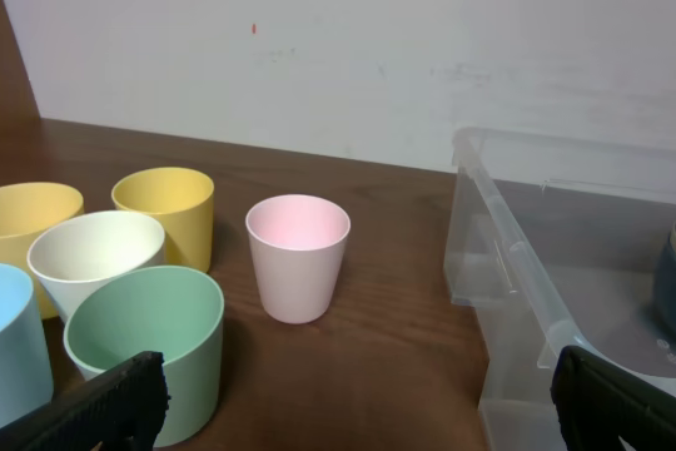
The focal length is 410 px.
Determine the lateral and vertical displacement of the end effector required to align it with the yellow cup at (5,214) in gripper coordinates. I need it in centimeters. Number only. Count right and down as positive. (-26.3, 5.4)
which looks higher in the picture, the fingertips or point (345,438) the fingertips
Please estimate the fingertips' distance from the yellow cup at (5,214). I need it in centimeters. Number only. 33.9
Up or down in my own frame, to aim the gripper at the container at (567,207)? down
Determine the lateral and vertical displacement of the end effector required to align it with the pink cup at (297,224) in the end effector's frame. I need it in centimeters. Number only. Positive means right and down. (-4.6, 7.7)
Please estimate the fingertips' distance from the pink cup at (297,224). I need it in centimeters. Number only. 25.3
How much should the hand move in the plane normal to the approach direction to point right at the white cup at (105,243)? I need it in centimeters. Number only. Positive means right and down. (-17.8, 6.7)
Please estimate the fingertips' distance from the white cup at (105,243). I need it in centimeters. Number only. 26.5
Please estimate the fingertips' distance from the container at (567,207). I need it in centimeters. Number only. 36.4
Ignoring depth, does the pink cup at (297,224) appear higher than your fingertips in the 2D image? yes
